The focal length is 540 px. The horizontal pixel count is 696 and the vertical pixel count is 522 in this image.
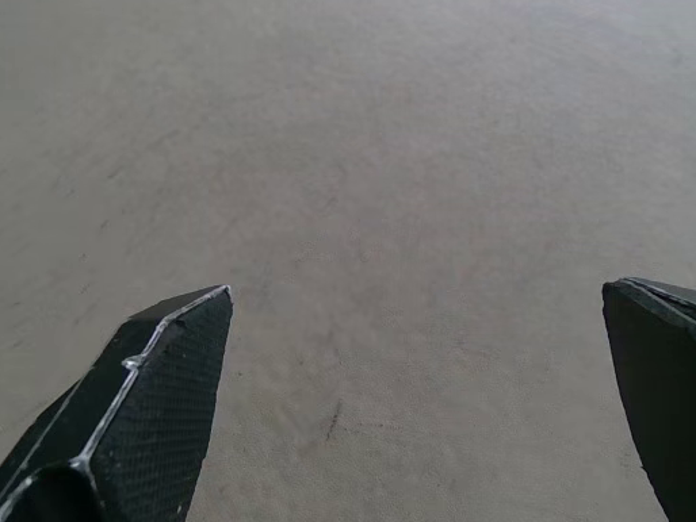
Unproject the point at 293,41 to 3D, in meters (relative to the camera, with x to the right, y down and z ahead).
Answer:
(-0.022, -0.091, 0.218)

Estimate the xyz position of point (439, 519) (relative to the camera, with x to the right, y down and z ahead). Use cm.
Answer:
(2.1, 6.0, 12.4)

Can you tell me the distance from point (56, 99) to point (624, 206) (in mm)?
209

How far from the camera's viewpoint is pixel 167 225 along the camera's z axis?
0.567ft

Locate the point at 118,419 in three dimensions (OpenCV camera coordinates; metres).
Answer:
(-0.026, 0.018, 0.063)

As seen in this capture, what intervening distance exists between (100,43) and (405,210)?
0.493 feet

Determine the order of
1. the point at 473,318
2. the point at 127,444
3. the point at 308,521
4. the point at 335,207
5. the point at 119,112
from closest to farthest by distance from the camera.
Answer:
the point at 127,444
the point at 308,521
the point at 473,318
the point at 335,207
the point at 119,112

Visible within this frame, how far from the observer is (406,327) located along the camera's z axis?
0.493ft

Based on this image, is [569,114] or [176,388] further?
[569,114]

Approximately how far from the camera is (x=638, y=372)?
8.4 centimetres

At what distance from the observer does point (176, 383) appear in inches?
3.05

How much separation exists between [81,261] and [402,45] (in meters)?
0.145

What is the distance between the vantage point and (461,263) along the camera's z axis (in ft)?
0.526

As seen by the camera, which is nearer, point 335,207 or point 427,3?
point 335,207

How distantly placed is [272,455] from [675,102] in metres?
0.187

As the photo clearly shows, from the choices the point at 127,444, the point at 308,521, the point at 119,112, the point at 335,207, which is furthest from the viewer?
the point at 119,112

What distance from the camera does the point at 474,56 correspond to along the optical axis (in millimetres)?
210

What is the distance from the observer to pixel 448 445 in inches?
5.21

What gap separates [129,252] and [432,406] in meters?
0.102

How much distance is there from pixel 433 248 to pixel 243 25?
13.4cm

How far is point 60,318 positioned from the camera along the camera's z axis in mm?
157

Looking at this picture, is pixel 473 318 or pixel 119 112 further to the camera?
pixel 119 112

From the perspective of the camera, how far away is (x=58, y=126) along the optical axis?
0.649 ft
